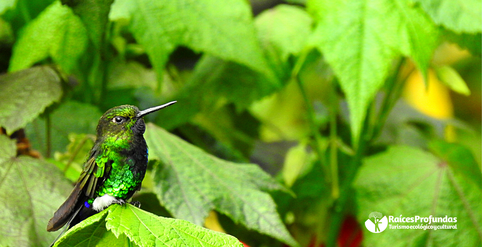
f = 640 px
object width the hummingbird @ (108, 166) ... 1.2 in
the hummingbird @ (108, 166) longest visible dimension ... 3.5 in
